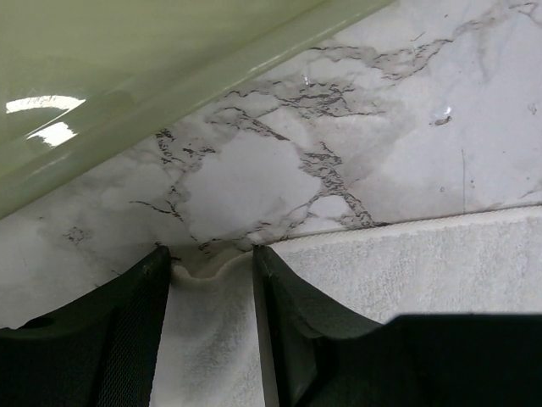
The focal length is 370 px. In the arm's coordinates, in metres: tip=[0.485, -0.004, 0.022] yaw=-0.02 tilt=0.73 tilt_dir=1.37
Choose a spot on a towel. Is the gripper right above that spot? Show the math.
Towel: at (442, 254)
Where the gripper would land: (208, 250)
Gap right in the image ≈ 0.112 m
Gap up in the image ≈ -0.007 m
Image right, in the arm's axes = (cos(yaw), sin(yaw)) = (cos(-0.02), sin(-0.02)) = (1.000, -0.020)
Image up, in the arm's axes = (-sin(yaw), cos(yaw)) = (0.020, 1.000)
Move = gap right × image right + gap up × image up = 0.112 × (1.000, -0.020) + (-0.007) × (0.020, 1.000) = (0.112, -0.009) m
New position = tip + move = (0.485, -0.004) + (0.112, -0.009) = (0.597, -0.013) m
Length of the move = √(0.112² + (-0.009)²) = 0.112 m
Lined up (within 0.02 m)? 0.112 ≥ 0.02, so no
